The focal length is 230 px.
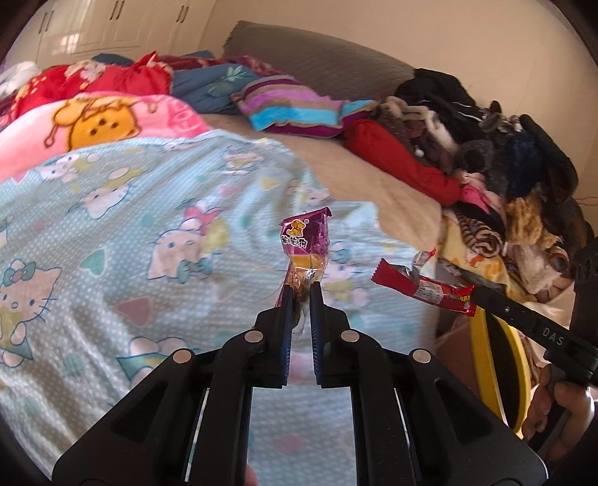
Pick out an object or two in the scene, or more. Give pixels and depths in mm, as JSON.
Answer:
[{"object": "purple snack wrapper", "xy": [305, 239], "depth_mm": 136}, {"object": "light-blue cartoon-cat blanket", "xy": [131, 224], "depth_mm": 198}]

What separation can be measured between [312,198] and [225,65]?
0.67 metres

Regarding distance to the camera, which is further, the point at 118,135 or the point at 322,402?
the point at 118,135

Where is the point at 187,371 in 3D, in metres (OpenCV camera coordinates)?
(-0.033, 0.039, 0.054)

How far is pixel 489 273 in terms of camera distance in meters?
0.69

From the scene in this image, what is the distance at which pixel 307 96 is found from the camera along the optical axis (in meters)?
0.66

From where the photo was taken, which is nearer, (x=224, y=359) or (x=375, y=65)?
(x=224, y=359)

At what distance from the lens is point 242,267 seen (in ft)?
0.74

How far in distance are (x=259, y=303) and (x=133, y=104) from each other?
426 millimetres

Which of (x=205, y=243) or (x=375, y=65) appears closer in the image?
(x=205, y=243)

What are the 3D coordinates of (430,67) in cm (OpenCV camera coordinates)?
(93.5, -121.2, 108.9)

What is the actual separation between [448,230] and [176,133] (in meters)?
0.95

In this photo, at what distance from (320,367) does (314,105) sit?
775 millimetres

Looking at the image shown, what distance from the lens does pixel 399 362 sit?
0.06 metres

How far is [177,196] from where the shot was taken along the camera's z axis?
0.26m

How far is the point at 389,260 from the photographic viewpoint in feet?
1.04

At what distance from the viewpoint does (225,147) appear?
1.354 ft

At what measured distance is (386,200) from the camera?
1.770ft
